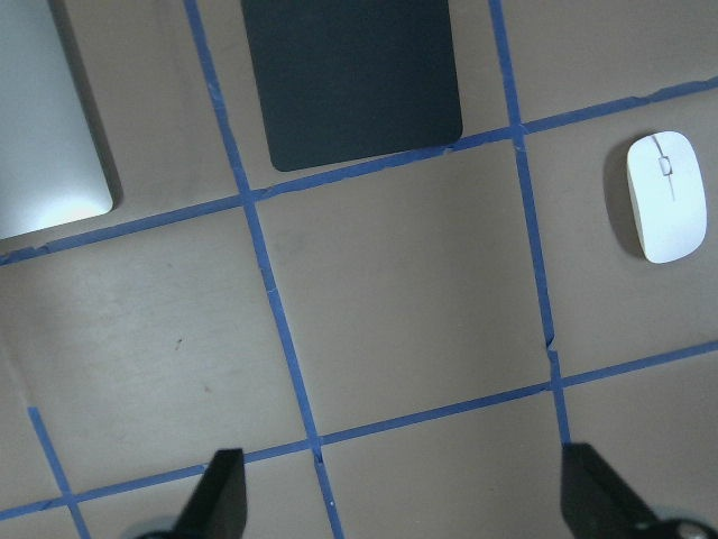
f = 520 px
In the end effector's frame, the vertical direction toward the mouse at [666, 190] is up.
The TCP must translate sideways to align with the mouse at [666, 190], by 24 cm to the right.
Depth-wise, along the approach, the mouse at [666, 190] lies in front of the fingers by 29 cm.
